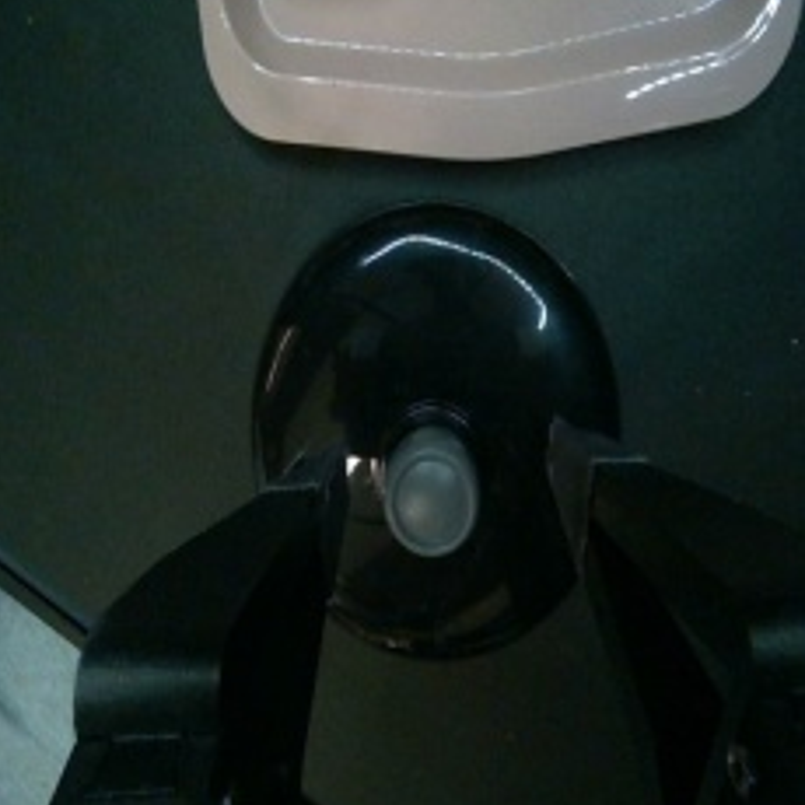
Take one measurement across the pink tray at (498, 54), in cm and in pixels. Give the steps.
Actual span ≈ 15.7 cm
Edges: (204, 54), (785, 54)
Span in the image = 785 - 204 = 581 px
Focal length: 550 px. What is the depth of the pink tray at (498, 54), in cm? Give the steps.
Depth = focal length · actual span / span in the image = 550 · 15.7 / 581 = 14.9 cm
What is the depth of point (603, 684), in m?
0.200
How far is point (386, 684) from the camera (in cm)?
20.5
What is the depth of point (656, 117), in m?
0.148
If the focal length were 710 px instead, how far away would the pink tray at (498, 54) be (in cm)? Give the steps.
Depth = focal length · actual span / span in the image = 710 · 15.7 / 581 = 19.2 cm
